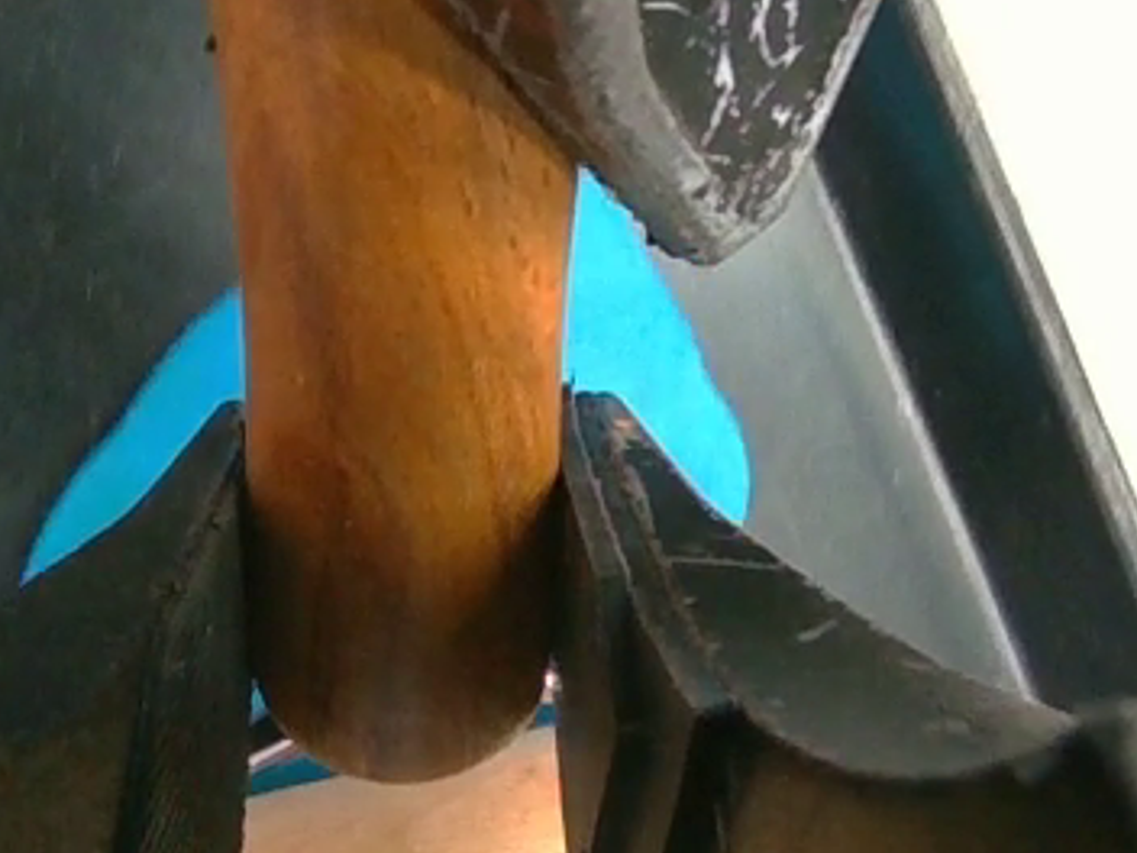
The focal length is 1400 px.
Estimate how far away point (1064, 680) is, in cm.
22.2
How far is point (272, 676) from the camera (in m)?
0.125
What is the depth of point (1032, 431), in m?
0.214
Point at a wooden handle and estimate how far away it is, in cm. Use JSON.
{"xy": [402, 179], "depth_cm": 9.6}
